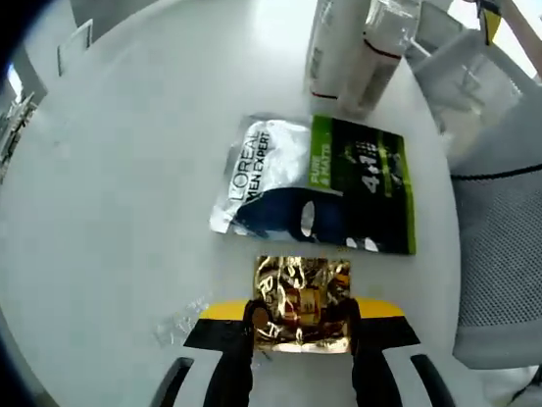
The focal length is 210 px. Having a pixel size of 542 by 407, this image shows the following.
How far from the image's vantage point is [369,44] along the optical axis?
0.338 ft

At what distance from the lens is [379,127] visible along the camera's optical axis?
0.582 ft

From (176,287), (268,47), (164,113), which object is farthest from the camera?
(268,47)

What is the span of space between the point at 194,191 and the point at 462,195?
0.874 ft

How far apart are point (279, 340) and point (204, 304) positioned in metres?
0.055

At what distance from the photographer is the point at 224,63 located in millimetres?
217

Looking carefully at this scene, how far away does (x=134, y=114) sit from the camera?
0.621 feet

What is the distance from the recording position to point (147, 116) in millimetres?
186

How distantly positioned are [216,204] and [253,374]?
12.3cm

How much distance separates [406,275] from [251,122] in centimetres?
18.2

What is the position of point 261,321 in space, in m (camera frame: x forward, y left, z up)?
(0.109, 0.007, -0.069)

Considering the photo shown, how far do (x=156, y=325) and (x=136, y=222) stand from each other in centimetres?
8.1

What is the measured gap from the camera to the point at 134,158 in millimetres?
166

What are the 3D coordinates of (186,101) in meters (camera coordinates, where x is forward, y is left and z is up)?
(0.191, 0.093, 0.109)

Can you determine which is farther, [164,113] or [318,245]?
[164,113]

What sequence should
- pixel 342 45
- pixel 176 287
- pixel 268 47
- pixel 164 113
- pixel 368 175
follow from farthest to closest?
1. pixel 268 47
2. pixel 164 113
3. pixel 368 175
4. pixel 176 287
5. pixel 342 45

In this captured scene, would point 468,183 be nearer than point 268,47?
Yes

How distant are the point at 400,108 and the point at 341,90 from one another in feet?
0.359

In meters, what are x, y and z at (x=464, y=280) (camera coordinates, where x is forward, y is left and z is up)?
(0.126, -0.188, -0.076)

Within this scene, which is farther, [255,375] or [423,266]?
[423,266]

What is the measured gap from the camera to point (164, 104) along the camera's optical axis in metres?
0.191

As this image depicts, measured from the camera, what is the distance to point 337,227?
14.0 cm

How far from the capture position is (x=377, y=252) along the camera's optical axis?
134mm
